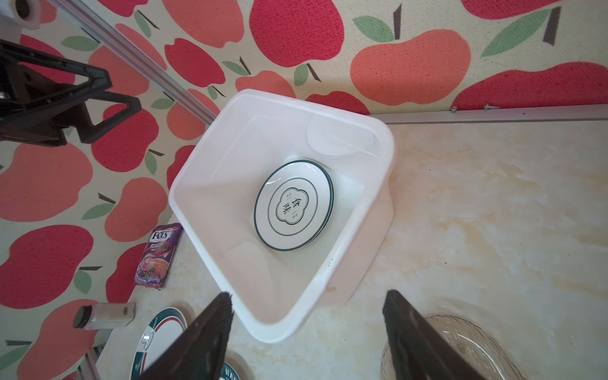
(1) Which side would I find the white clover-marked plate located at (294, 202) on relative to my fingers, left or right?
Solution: Left for the white clover-marked plate located at (294, 202).
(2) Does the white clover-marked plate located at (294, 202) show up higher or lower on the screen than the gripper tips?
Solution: The white clover-marked plate located at (294, 202) is higher in the image.
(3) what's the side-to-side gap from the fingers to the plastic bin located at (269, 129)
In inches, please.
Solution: Around 3 inches left.
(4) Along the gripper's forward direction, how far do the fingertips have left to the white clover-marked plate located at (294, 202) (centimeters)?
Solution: The white clover-marked plate located at (294, 202): 31 centimeters.
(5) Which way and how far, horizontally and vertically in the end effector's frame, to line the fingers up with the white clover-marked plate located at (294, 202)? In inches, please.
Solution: You'd move 1 inch left and 6 inches down.
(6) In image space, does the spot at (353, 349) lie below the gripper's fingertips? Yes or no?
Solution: Yes.
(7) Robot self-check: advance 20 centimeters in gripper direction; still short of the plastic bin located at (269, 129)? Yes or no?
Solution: Yes
